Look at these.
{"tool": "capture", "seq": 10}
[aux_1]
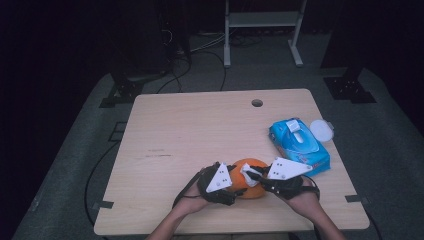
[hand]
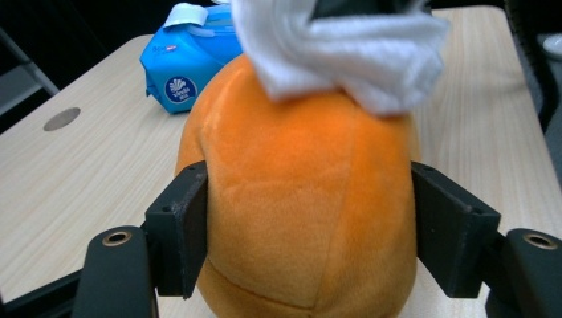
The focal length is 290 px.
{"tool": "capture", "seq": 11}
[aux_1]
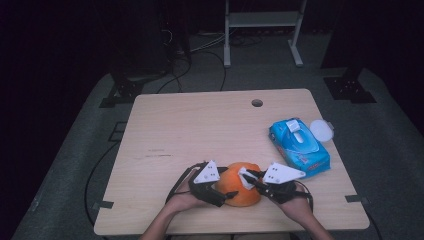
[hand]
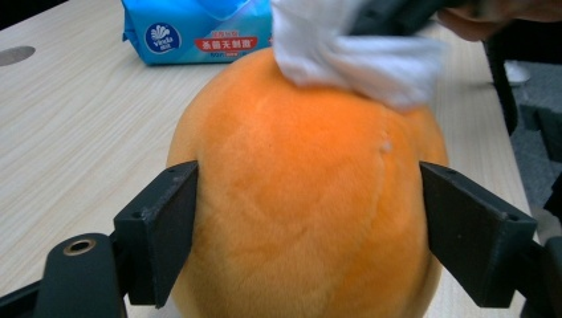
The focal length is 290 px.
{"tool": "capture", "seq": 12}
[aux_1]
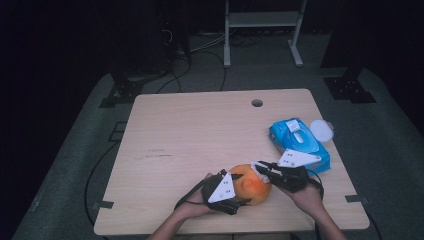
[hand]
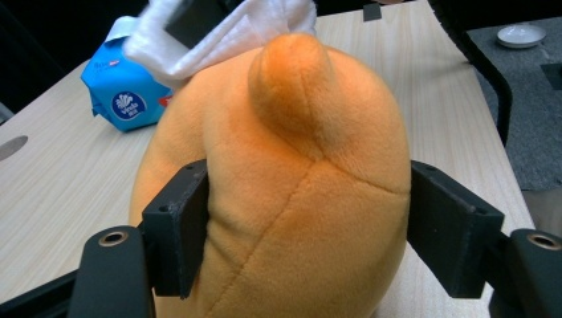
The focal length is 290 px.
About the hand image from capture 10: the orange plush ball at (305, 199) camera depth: 7.0 cm
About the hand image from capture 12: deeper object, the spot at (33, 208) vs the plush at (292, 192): the spot at (33, 208)
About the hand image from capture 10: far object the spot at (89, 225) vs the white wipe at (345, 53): the spot at (89, 225)
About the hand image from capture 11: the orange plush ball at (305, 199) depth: 7.3 cm
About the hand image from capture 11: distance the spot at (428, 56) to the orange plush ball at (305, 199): 6.4 cm
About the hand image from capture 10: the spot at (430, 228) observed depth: 7.6 cm
